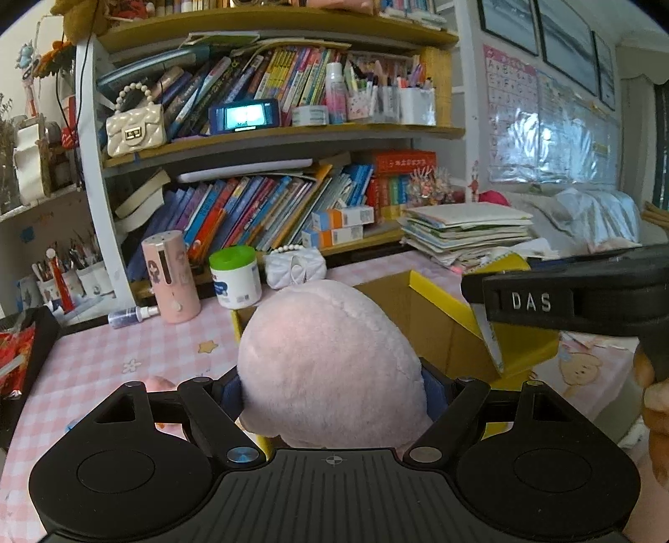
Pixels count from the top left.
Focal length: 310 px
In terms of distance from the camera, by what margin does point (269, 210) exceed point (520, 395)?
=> 63.4 cm.
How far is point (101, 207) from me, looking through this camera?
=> 46.9 cm.
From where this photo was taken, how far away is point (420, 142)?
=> 97.8 cm.
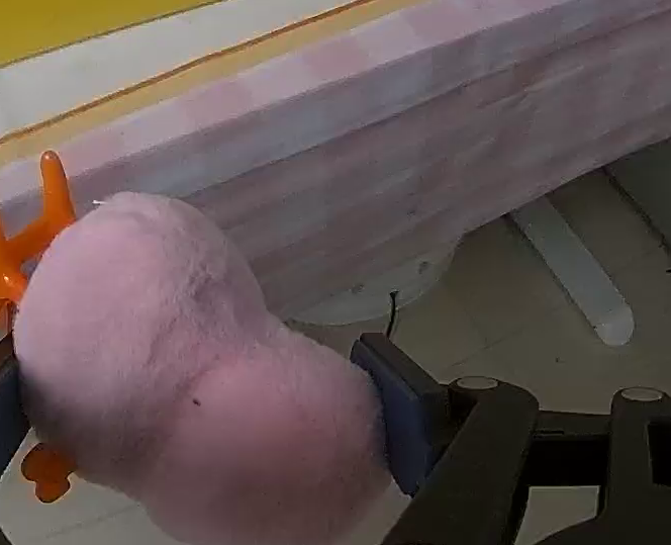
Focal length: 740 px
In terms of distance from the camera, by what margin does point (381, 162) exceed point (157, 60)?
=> 5.6 cm.
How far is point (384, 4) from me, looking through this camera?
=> 32.0 cm.
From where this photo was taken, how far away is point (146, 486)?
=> 11.9 cm.
